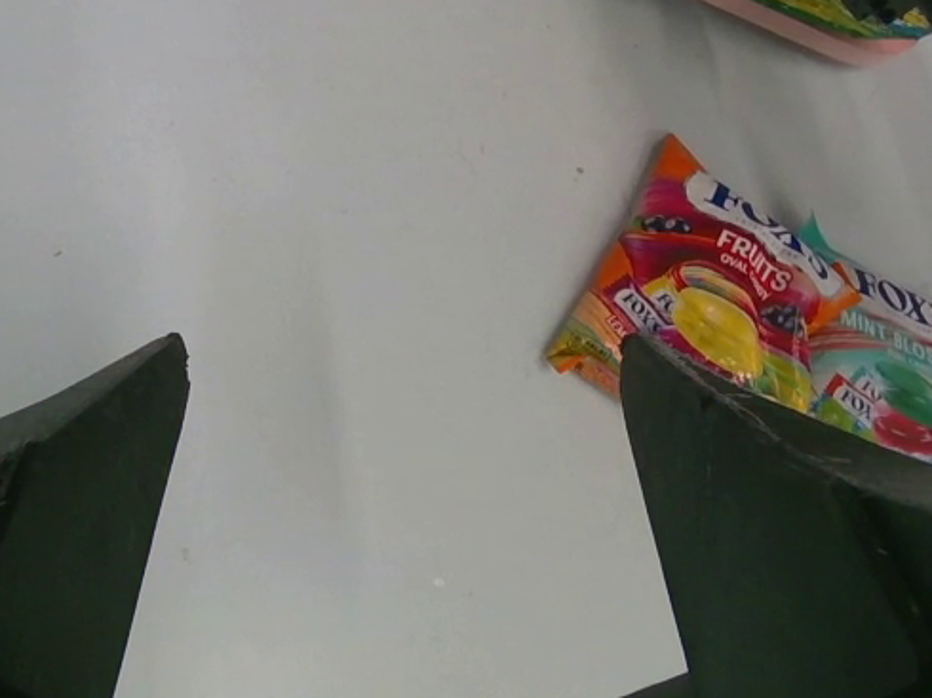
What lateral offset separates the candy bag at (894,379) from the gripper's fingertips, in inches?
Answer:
10.3 to the right
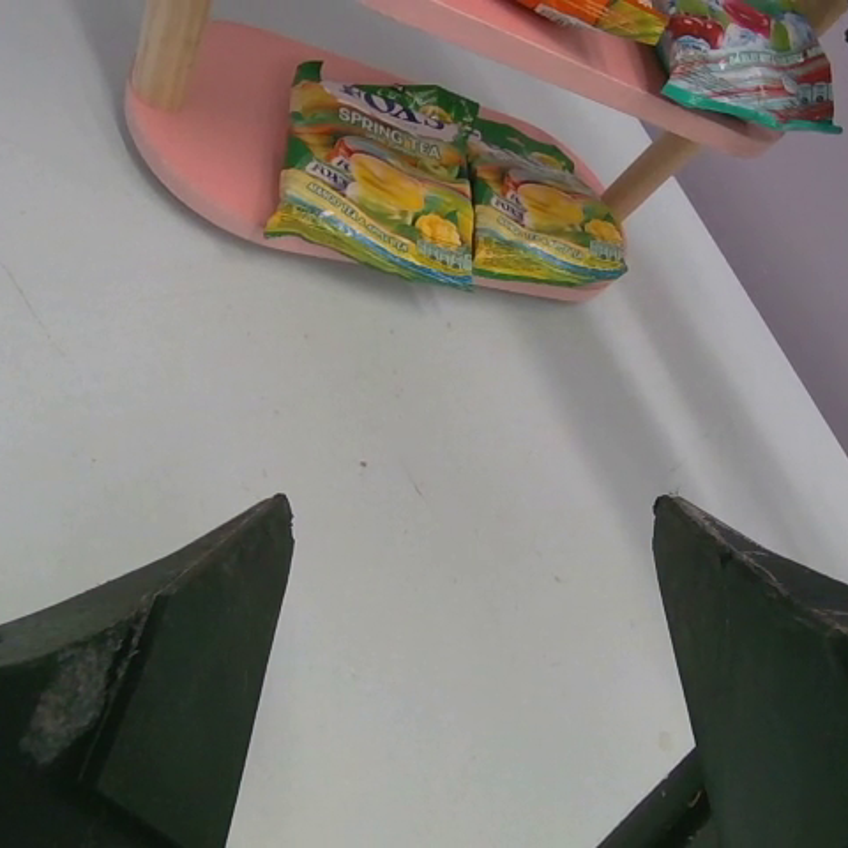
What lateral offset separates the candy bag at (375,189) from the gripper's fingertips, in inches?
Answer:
2.3 to the left
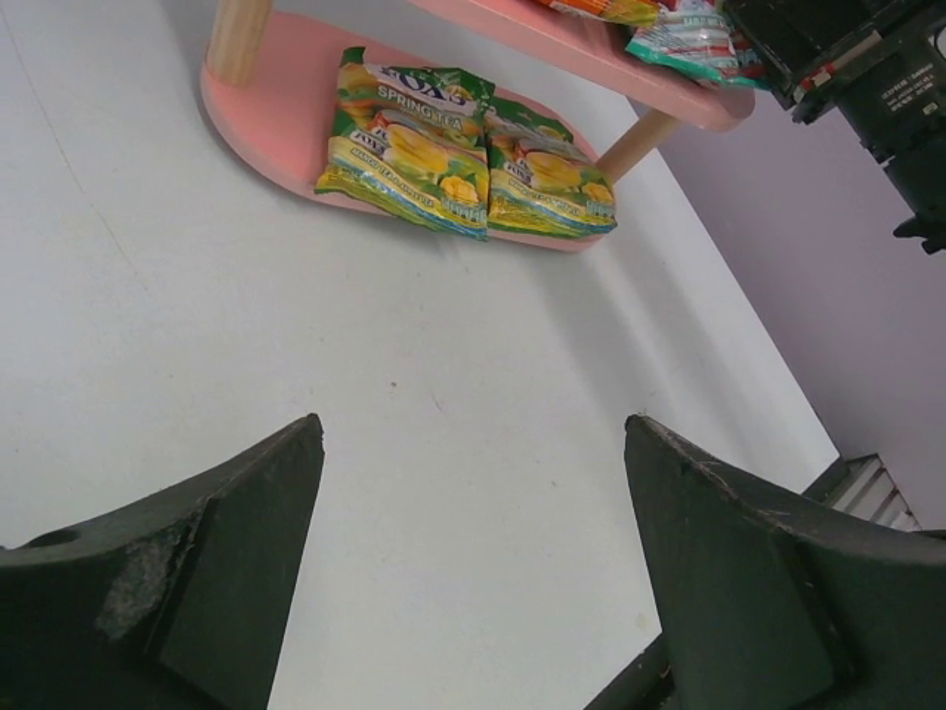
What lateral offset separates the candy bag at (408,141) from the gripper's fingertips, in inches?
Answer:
1.9 to the left
